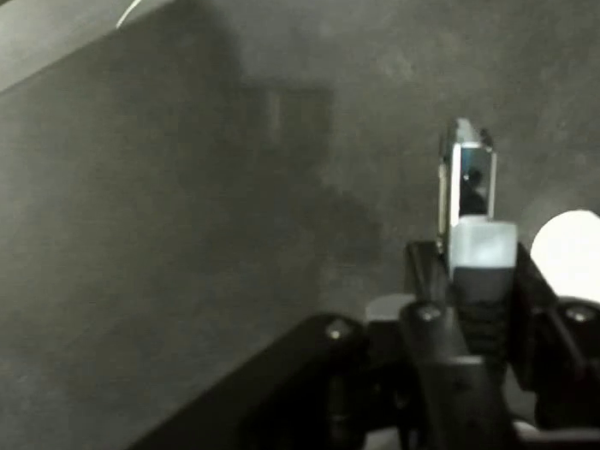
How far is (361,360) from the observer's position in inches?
4.63

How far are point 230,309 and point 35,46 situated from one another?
35.51 inches

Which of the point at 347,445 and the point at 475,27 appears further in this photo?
the point at 475,27

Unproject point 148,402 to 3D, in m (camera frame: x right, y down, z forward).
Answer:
(-0.090, 0.106, 0.387)

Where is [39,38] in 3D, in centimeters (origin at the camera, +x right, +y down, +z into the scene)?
(-43.3, -31.3, 109.4)

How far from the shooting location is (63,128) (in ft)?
1.038

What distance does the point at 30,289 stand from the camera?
1.142 feet

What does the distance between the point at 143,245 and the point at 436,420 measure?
0.279 meters

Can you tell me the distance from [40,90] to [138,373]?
6.62 inches

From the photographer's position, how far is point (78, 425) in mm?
387

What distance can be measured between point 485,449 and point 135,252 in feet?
0.951

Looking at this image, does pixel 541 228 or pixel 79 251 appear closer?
pixel 79 251

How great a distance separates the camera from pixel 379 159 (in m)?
0.344

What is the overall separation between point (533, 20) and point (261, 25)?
0.144 meters

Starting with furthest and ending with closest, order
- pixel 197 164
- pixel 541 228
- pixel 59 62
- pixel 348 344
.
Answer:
pixel 541 228
pixel 197 164
pixel 59 62
pixel 348 344

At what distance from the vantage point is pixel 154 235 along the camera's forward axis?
0.344 meters

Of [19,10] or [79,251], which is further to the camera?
[19,10]

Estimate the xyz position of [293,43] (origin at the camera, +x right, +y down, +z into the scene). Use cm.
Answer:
(-0.3, -9.1, 31.3)

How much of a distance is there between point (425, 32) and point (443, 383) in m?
0.259

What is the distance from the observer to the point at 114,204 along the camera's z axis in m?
0.335

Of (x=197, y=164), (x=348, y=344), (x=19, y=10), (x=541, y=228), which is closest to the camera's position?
(x=348, y=344)

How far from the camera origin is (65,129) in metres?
0.316

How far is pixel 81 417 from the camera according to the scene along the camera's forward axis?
385 millimetres
